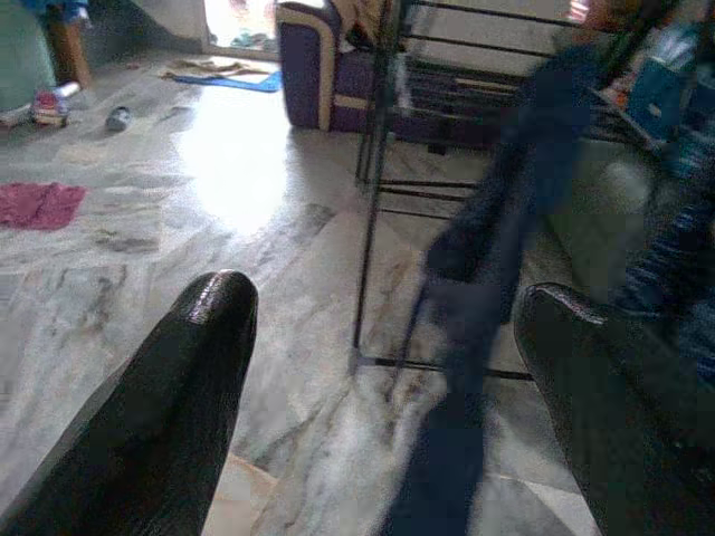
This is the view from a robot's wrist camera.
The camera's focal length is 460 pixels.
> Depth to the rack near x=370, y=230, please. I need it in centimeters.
86.9 centimeters
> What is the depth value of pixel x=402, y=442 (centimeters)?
85.0 centimeters
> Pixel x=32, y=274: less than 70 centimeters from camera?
no
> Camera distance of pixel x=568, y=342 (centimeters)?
8.2 centimeters
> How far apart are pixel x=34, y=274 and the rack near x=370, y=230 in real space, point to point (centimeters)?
80.5 centimeters
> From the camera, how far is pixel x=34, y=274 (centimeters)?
105.0 centimeters
